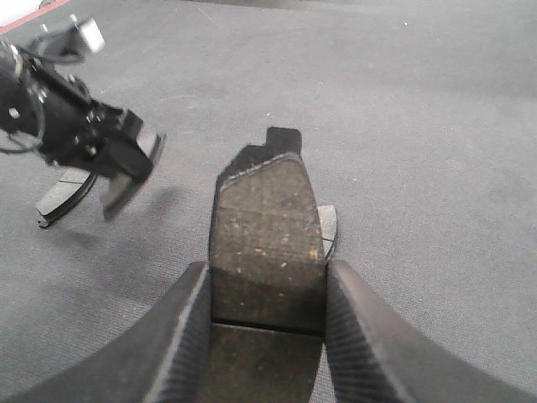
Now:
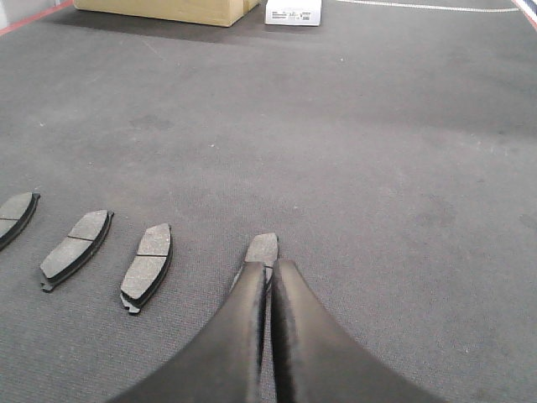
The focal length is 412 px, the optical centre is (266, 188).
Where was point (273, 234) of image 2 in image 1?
[332, 207]
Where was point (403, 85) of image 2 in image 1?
[474, 50]
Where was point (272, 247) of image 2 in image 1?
[330, 219]
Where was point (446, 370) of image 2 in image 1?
[519, 357]
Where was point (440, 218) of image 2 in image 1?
[515, 195]
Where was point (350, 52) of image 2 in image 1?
[415, 15]
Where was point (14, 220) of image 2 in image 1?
[79, 183]
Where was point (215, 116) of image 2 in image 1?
[270, 84]
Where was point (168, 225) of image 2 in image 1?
hidden
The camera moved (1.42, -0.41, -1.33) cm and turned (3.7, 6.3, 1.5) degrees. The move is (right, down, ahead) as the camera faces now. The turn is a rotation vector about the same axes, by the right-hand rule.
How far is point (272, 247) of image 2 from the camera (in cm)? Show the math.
In image 1: (330, 219)
Lens distortion: small
Corrected for the turn = (330, 219) rotated by (-3.7, -6.3, -1.5) degrees = (286, 244)
Disparity in x = 286 - 272 = 14 px
Pixels from centre = 286 - 266 = 20 px
Depth = (focal length * move right - pixels from centre * move ahead) / disparity = (412 * 1.42 - 20 * (-1.33)) / 14 = (585.04 - (-26.6)) / 14 = 611.64 / 14 = 43.7 cm
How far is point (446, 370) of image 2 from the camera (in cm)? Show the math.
In image 1: (519, 357)
Lens distortion: small
Corrected for the turn = (519, 357) rotated by (-3.7, -6.3, -1.5) degrees = (471, 372)
Disparity in x = 471 - 446 = 25 px
Pixels from centre = 471 - 266 = 205 px
Depth = (focal length * move right - pixels from centre * move ahead) / disparity = (412 * 1.42 - 205 * (-1.33)) / 25 = (585.04 - (-272.65)) / 25 = 857.69 / 25 = 34.3 cm
